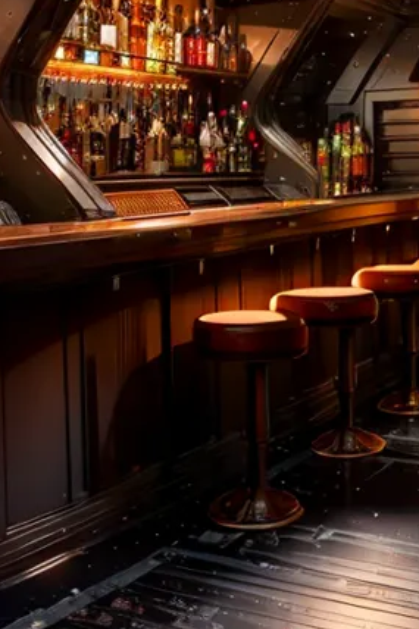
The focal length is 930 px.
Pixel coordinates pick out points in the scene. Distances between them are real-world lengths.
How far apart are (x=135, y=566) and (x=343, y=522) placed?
882mm

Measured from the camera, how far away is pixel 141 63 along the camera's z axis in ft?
20.1

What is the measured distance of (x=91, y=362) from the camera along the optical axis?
387 cm

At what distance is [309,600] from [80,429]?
115 centimetres

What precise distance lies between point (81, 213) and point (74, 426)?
5.45 feet

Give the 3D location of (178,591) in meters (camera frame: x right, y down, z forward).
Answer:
(-0.09, 0.92, 3.36)

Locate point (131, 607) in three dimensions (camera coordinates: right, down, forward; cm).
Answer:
(-24, 94, 326)

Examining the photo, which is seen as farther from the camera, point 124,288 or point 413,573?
point 124,288

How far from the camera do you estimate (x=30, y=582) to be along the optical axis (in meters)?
3.51

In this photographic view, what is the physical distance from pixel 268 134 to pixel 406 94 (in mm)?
1359

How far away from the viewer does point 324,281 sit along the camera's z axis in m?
5.69

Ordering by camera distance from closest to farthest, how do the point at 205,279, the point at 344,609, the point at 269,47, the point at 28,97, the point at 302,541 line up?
the point at 344,609 → the point at 302,541 → the point at 205,279 → the point at 28,97 → the point at 269,47

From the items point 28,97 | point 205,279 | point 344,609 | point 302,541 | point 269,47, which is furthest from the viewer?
point 269,47

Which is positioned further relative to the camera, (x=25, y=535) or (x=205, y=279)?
(x=205, y=279)

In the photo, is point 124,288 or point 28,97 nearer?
point 124,288

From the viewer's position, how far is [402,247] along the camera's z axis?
6.77m

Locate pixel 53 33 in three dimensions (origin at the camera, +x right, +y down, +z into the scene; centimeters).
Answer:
(-89, -159, 522)

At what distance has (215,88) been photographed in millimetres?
7024

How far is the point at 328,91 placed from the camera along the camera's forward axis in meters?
7.95

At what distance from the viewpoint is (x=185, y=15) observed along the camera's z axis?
669 centimetres

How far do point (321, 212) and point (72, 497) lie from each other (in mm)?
2159

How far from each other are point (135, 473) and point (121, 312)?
0.68 metres

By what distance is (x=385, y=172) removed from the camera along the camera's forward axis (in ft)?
25.9
